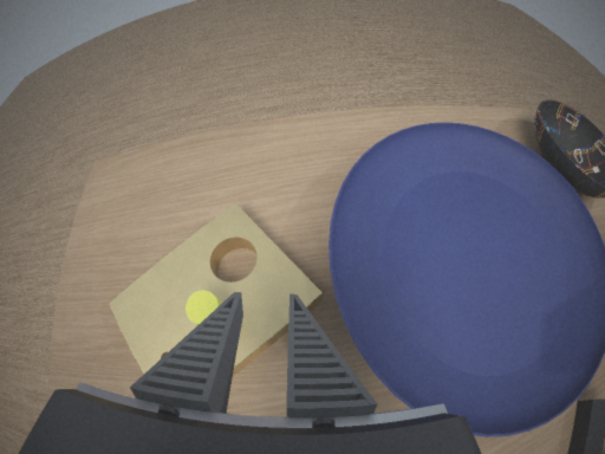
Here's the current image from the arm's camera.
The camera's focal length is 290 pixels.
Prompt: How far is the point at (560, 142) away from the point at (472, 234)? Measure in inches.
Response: 9.6 inches

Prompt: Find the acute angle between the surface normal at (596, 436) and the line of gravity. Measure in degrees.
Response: 0°

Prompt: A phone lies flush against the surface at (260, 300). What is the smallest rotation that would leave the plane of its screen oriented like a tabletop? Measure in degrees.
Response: 0°

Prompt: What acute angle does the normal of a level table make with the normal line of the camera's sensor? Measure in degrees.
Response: 31°

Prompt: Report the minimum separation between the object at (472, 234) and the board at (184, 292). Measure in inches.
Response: 0.4 inches

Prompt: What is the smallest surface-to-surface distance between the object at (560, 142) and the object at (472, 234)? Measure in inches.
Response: 0.4 inches

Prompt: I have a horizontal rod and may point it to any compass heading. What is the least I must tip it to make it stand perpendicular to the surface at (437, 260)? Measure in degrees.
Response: 90°

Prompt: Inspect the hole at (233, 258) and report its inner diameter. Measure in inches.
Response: 1.4 inches

